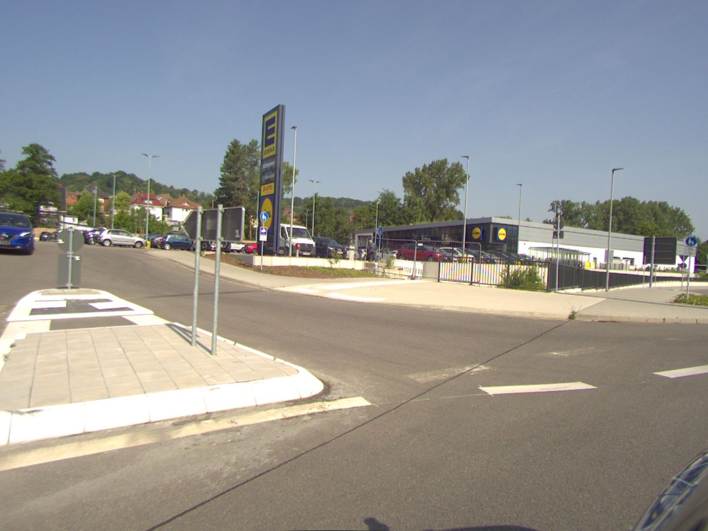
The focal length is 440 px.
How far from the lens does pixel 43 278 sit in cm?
1301

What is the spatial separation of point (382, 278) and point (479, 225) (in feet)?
165

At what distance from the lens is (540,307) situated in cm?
1302

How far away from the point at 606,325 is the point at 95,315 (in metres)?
11.4

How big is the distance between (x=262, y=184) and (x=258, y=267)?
5.93 meters

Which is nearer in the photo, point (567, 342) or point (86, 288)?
point (567, 342)

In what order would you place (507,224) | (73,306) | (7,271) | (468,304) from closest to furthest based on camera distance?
(73,306) < (468,304) < (7,271) < (507,224)

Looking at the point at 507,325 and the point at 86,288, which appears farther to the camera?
the point at 86,288

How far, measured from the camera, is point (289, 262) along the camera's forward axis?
23.2m

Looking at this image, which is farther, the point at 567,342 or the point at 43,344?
the point at 567,342

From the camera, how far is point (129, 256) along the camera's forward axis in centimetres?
2183

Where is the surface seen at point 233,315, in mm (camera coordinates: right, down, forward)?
(-2622, 1038, 9413)

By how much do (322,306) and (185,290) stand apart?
4543 millimetres

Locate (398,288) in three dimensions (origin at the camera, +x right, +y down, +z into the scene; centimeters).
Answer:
(164, 83, 1652)

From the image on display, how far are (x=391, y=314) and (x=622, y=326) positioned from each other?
559 centimetres

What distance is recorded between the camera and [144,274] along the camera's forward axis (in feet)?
53.1

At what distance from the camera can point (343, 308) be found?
1152cm

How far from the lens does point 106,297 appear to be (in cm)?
1046

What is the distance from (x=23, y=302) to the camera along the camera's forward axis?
9111mm

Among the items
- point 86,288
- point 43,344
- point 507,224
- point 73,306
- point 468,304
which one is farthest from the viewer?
point 507,224

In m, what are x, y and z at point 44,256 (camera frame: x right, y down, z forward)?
(-13.06, -0.38, 17.94)

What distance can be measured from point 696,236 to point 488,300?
13433 millimetres

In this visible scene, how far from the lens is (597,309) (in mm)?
13037
